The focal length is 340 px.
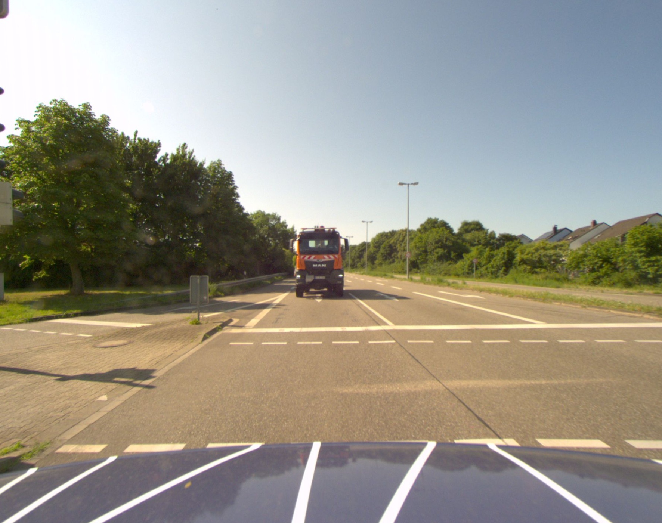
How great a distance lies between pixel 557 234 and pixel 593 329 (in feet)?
287

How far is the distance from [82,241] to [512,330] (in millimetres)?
17259

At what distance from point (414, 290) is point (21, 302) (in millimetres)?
20492

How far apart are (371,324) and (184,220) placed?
909 inches

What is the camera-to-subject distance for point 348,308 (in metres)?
13.2

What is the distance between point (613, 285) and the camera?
2765 centimetres

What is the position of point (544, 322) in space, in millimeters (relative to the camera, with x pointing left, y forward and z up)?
(-5820, 9546, -1688)

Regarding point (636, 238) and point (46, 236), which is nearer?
point (46, 236)

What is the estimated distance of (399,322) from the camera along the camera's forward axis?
9836 millimetres

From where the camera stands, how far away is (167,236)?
32.3 metres

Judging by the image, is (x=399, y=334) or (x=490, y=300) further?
(x=490, y=300)

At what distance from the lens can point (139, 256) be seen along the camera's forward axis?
24.2m

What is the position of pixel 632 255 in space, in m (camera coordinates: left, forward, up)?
(-22.28, 26.25, 0.43)

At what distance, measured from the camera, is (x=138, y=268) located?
28444 mm

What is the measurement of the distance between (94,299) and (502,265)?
43429mm

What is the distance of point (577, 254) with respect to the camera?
30435mm

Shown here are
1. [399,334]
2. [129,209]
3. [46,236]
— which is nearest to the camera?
[399,334]

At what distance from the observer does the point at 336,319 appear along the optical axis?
1032 centimetres

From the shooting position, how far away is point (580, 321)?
31.5 ft

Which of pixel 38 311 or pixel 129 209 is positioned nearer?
pixel 38 311

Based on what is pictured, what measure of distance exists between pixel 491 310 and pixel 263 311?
8.05m

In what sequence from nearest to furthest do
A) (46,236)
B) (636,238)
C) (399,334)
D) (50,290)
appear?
(399,334), (46,236), (50,290), (636,238)

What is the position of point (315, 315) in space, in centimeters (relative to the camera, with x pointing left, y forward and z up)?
(54, 1132, -183)
